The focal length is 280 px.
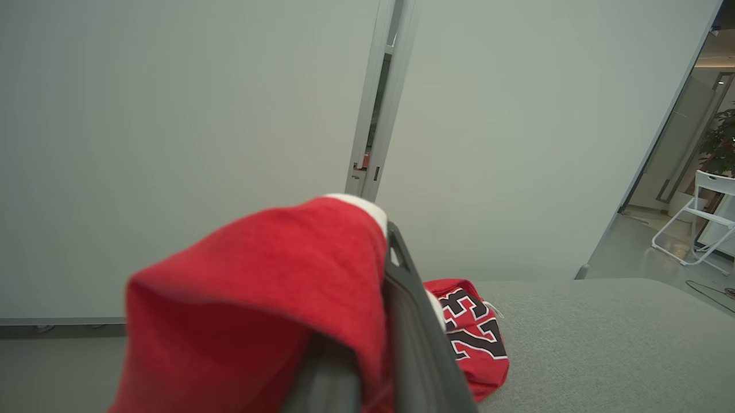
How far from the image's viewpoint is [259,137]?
57.9 cm

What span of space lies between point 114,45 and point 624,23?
3.809 feet

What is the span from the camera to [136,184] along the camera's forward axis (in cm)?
54.1

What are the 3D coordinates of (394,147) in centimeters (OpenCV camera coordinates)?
(6.5, -14.0, 67.4)

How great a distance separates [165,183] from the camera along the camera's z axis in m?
0.56

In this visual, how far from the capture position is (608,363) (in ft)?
1.30

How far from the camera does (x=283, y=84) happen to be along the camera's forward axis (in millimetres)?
550

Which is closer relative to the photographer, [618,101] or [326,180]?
[326,180]

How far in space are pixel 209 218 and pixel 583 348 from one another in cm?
72.6

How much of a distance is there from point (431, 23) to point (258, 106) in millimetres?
396

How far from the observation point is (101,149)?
1.641ft

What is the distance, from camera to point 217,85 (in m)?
0.52

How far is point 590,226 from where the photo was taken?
3.332ft

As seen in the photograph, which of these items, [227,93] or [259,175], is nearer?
[227,93]

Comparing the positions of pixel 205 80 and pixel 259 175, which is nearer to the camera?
pixel 205 80

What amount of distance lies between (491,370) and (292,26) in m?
0.61

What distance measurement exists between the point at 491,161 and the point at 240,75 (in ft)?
2.11

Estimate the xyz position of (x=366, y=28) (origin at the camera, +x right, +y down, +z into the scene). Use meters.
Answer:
(-0.002, -0.352, 0.550)

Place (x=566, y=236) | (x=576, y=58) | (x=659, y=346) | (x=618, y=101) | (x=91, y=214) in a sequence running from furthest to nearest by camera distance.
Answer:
1. (x=566, y=236)
2. (x=618, y=101)
3. (x=576, y=58)
4. (x=91, y=214)
5. (x=659, y=346)

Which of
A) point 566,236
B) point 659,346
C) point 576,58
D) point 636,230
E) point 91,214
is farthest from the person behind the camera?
point 636,230

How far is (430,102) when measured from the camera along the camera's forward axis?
65.4 cm

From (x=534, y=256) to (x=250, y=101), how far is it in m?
1.01

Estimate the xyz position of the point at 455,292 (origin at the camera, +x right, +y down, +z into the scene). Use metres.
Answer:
(0.109, 0.107, 0.349)
